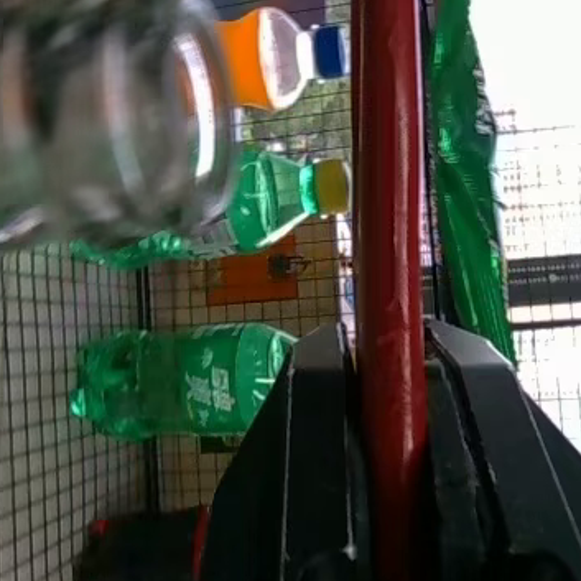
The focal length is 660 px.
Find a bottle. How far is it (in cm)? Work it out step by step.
Position in the image: (199, 381)
Opposite edges: (180, 331), (185, 433)
Size in pixels = sqrt((185 - 180)^2 + (433 - 331)^2) = 102 px
Real size: about 5.5 cm
Depth = focal length * real size / size in pixels = 660 * 5.5 / 102 = 35.6 cm
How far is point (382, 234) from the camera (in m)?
0.066
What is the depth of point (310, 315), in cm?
46.5
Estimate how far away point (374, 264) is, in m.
0.066
